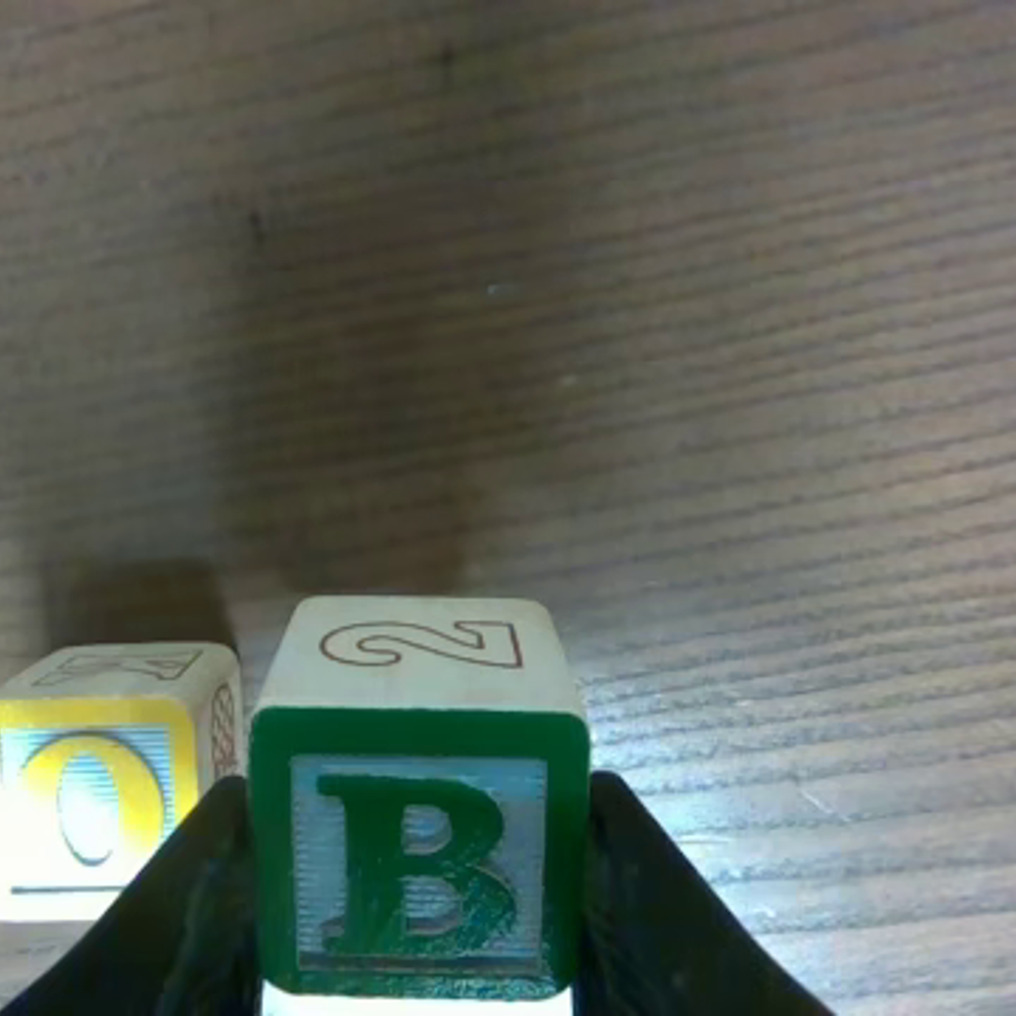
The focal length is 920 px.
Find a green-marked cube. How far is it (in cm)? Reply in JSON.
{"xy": [419, 723], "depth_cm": 7.8}
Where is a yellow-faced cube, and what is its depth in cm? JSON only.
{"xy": [103, 735], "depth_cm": 11.7}
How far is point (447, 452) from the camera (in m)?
0.142
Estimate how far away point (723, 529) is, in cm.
14.3
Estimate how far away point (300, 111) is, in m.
0.138
